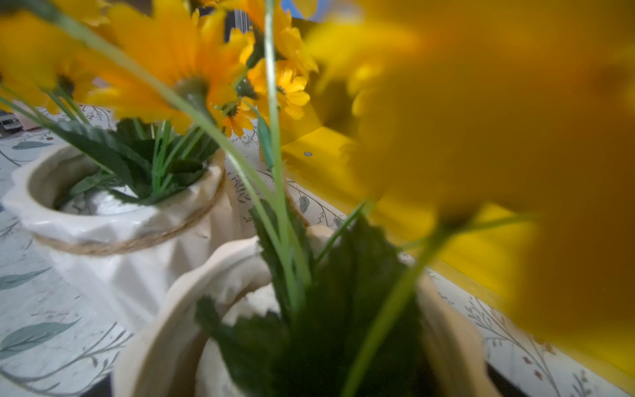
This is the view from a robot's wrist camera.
Q: How far is the spot at pixel (157, 180) from me, looking through this camera?
A: Roughly 0.109 m
Q: Along the viewing direction, how far away is the spot at pixel (458, 288)?
A: Roughly 0.166 m
Q: What's the range from the camera to the spot at pixel (47, 355)?
A: Roughly 0.115 m
Q: what is distance of the spot at pixel (211, 34) to the camera
A: Roughly 0.092 m
Q: I'm wondering how far the spot at pixel (110, 310) is from the spot at pixel (458, 288).
A: Roughly 0.220 m
Q: Give me the range from the camera to the spot at pixel (223, 56).
A: Roughly 0.096 m
